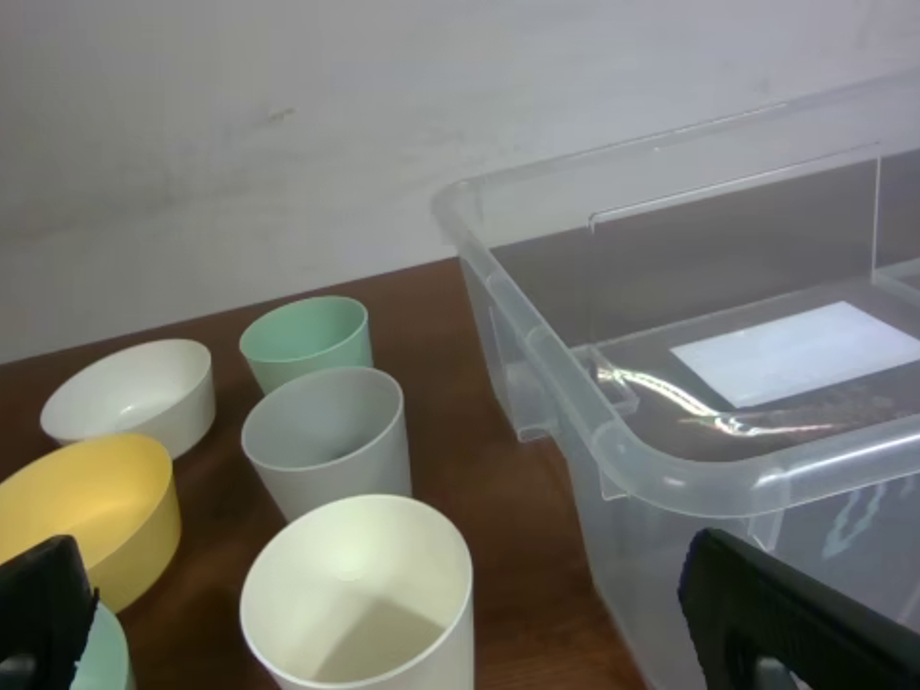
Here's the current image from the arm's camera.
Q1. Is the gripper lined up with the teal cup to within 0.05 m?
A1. no

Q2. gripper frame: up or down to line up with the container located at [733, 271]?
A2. down

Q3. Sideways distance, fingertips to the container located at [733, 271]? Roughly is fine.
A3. 0.23 m to the right

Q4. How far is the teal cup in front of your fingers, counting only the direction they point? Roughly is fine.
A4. 0.29 m

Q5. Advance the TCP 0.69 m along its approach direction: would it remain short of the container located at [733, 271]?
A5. no

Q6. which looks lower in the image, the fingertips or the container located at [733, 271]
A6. the fingertips

